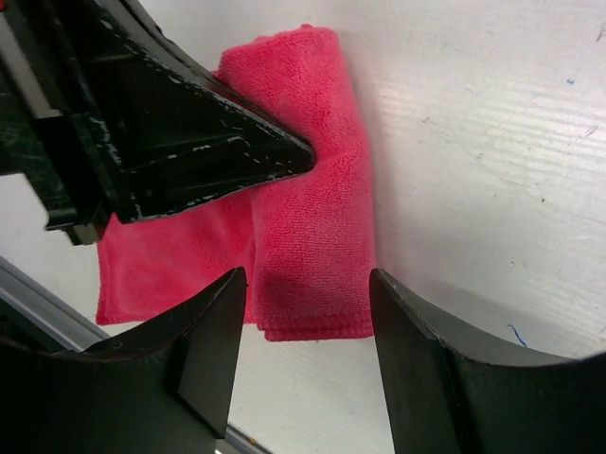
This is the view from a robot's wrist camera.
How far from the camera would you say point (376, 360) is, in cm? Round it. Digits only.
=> 20
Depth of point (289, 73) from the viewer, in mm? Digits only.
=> 160
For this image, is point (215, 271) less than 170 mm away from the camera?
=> nope
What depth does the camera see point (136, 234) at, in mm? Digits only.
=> 245
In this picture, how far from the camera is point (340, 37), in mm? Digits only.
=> 191
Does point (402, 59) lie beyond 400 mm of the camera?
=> nope
